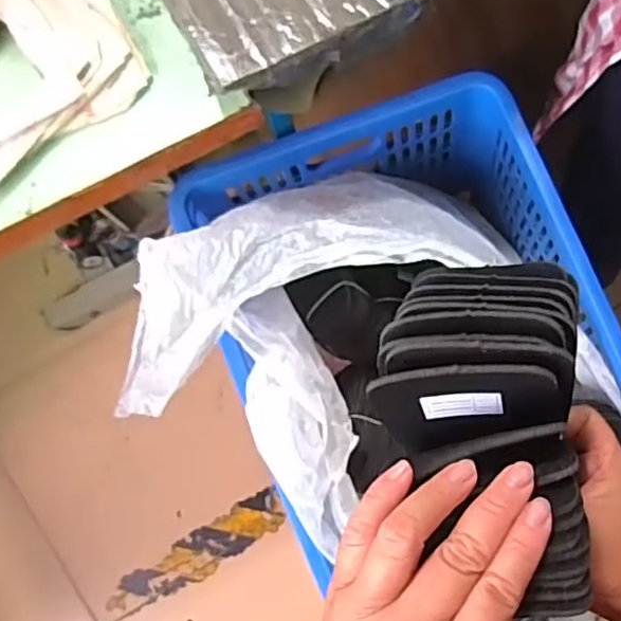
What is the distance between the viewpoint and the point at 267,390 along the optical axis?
0.70 metres

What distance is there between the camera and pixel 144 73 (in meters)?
0.67

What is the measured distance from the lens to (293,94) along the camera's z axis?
2.325 feet

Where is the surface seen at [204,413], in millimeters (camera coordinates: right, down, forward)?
(-183, 209, 1314)

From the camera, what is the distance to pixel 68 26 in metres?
0.67

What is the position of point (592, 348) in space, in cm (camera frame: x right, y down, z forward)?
(32.8, 4.4, 69.7)

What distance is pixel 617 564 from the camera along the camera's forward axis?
1.012 ft

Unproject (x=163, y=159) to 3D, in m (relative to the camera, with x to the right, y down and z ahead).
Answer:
(-0.120, -0.129, 0.670)

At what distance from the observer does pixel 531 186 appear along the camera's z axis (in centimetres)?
77.2

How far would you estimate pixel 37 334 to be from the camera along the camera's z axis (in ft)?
4.63

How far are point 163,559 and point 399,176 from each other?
86.0 cm

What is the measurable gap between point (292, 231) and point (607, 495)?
1.401 ft

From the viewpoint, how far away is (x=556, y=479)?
25.6cm

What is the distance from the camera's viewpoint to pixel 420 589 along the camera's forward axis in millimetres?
238

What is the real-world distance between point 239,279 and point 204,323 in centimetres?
5.2
